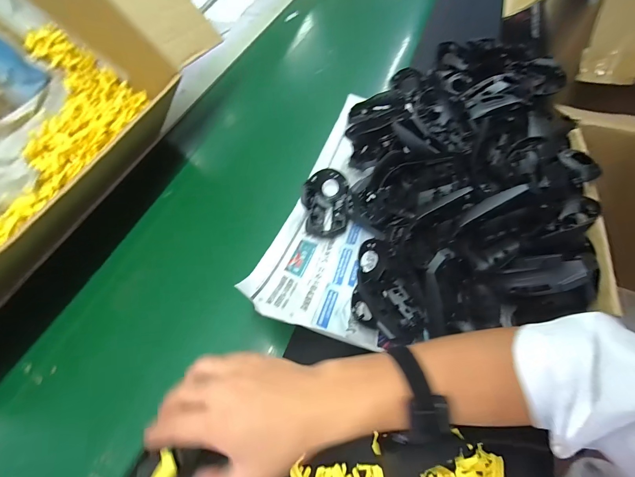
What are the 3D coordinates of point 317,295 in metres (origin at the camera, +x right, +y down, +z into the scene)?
(0.000, 0.074, 0.398)

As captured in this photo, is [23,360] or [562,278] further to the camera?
[23,360]

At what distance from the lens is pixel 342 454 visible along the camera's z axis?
12.08 inches

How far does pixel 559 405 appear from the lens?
21.3cm

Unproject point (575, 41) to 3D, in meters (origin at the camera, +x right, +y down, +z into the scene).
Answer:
(0.533, -0.407, 0.636)

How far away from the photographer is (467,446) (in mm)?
314

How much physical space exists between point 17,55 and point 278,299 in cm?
53.1

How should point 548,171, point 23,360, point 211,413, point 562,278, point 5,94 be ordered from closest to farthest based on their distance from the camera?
point 211,413 < point 562,278 < point 548,171 < point 23,360 < point 5,94

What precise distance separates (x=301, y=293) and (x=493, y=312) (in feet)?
0.719

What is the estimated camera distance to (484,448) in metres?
0.320

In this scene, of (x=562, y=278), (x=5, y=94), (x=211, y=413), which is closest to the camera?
(x=211, y=413)

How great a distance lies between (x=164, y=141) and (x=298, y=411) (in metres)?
0.589

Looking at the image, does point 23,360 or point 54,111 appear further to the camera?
point 54,111

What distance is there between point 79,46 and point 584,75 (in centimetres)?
90.4

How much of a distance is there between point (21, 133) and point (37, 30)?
17.4 cm

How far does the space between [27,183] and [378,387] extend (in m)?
0.559

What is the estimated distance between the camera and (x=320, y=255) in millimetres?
445

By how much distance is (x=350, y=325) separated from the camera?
1.214 ft

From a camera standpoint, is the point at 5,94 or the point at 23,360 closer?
the point at 23,360

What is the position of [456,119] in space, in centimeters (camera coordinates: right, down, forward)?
(20.1, -17.2, 44.6)

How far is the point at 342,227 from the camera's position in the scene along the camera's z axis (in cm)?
45.0

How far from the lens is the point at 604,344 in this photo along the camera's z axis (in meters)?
0.213

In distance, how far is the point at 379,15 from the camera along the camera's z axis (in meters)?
1.646
